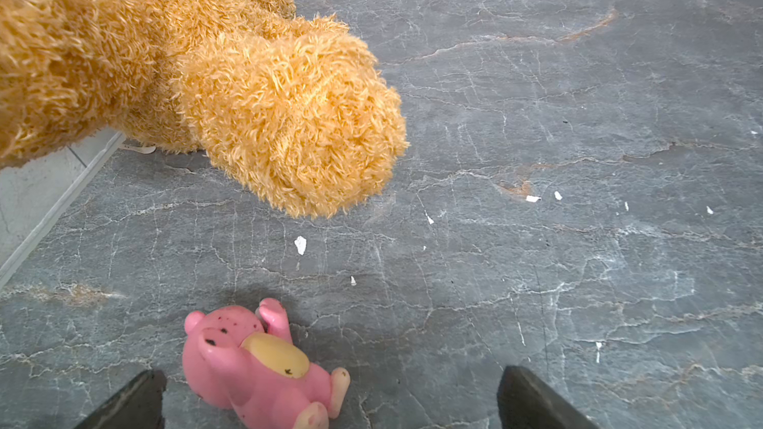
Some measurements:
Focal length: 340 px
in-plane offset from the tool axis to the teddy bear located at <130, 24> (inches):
3.4 to the left, then 3.4 up
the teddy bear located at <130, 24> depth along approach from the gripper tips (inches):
4.0
